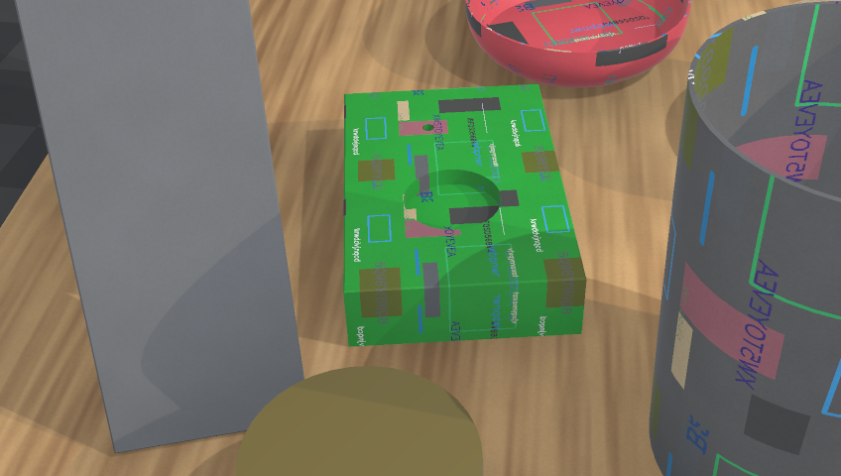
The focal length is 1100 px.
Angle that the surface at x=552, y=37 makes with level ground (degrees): 0
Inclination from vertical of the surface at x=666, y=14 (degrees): 33
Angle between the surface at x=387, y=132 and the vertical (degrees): 90
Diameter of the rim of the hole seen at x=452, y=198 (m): 0.03
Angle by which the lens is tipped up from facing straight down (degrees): 50
